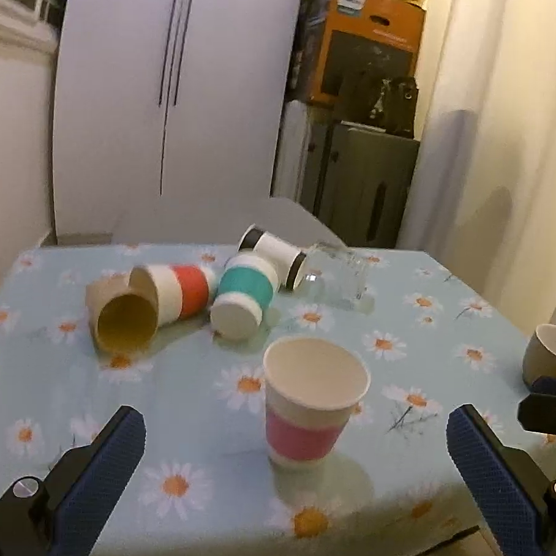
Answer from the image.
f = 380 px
Q: For moving the brown cup near x=125, y=318 to the pink-banded cup near x=306, y=409, state the direction in the image: up or down.
[A] down
[B] up
A: A
Q: To end up at the brown cup near x=125, y=318, does the pink-banded cup near x=306, y=409 have to move farther from the camera or closer to it?
[A] farther
[B] closer
A: A
Q: Taking the pink-banded cup near x=306, y=409 as the fixed target, in which direction, right or left, must the brown cup near x=125, y=318 travel within the frame?
[A] left
[B] right
A: B
Q: Is the pink-banded cup near x=306, y=409 narrow enough for a parallel gripper with a 100mm stroke?
[A] No
[B] Yes
A: B
